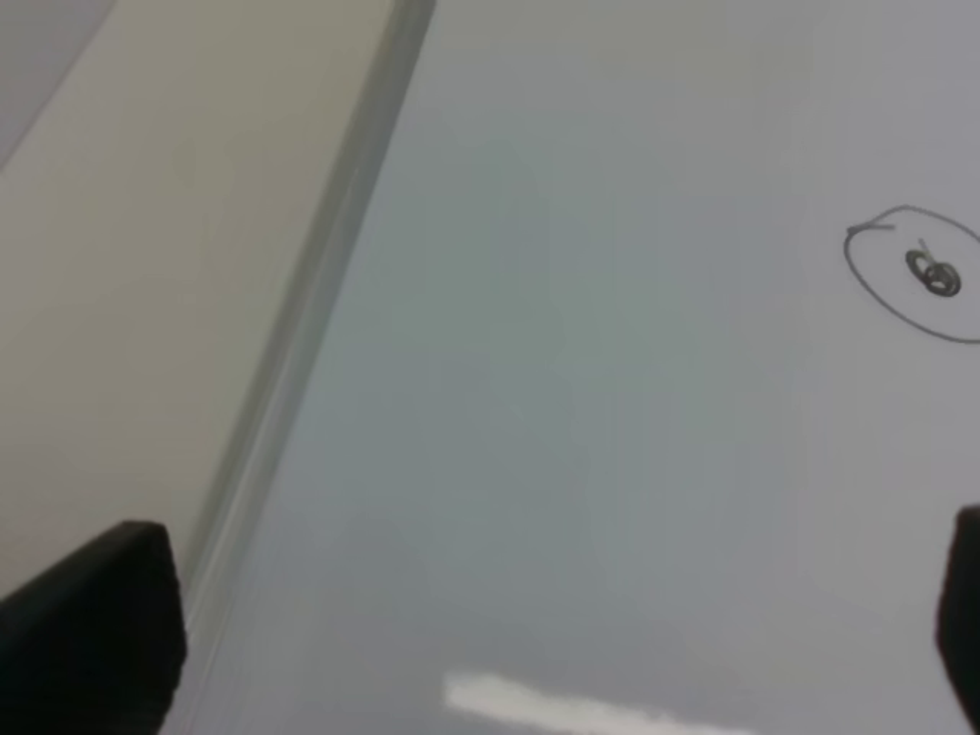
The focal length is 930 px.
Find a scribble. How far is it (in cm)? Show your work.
Location: (924, 274)
Endpoints: (911, 249), (956, 295)
Apparent size = sqrt((956 - 911)^2 + (295 - 249)^2) = 64 px
Actual size ≈ 2.9 cm
Depth = focal length * actual size / apparent size = 930 * 2.9 / 64 = 42.1 cm
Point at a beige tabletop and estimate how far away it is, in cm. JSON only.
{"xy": [140, 228], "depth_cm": 41.7}
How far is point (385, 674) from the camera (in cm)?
32.4
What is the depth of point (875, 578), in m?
0.361
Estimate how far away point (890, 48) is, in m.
0.525
